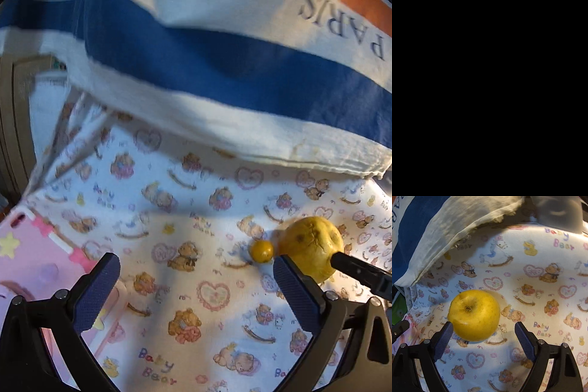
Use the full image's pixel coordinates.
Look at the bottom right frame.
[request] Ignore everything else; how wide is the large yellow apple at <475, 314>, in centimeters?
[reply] 7.9 centimeters
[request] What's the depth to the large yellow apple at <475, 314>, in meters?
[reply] 0.121 meters
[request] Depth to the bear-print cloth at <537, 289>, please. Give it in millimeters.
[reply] 133 millimeters
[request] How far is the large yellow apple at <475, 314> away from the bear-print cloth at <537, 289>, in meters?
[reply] 0.104 meters
